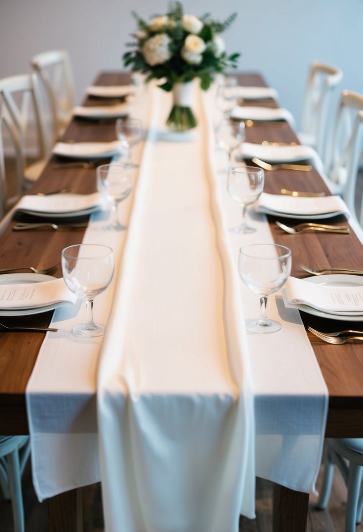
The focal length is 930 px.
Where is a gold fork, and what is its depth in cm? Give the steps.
Location: (313, 228)
Opposite edges: (276, 224), (350, 229)
Size in the image = sqrt((350 - 276)^2 + (229 - 224)^2) = 74 px
Physical size: about 18.2 cm
Depth = focal length * physical size / size in the image = 930 * 18.2 / 74 = 228.7 cm
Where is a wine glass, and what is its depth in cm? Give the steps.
Location: (87, 278)
Opposite edges: (86, 243), (89, 336)
Size in the image = sqrt((89 - 86)^2 + (336 - 243)^2) = 93 px
Physical size: about 17.9 cm
Depth = focal length * physical size / size in the image = 930 * 17.9 / 93 = 179.0 cm
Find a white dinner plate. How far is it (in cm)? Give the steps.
Location: (301, 216)
Opposite edges: (256, 209), (347, 216)
Size in the image = sqrt((347 - 256)^2 + (216 - 209)^2) = 91 px
Physical size: about 23.2 cm
Depth = focal length * physical size / size in the image = 930 * 23.2 / 91 = 237.1 cm
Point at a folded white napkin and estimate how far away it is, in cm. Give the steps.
Location: (301, 206)
Opposite edges: (255, 204), (346, 207)
Size in the image = sqrt((346 - 255)^2 + (207 - 204)^2) = 91 px
Physical size: about 23.8 cm
Depth = focal length * physical size / size in the image = 930 * 23.8 / 91 = 243.2 cm
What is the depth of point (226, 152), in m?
2.944
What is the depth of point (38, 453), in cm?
170.8
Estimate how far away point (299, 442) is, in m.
1.715
